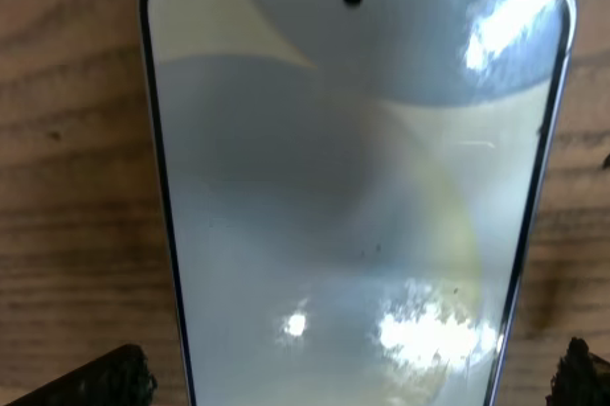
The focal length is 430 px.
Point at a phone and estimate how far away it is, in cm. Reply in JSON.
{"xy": [348, 218], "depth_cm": 8.6}
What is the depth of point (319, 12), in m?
0.07
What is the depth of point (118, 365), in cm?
8.4
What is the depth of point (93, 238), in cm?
10.0
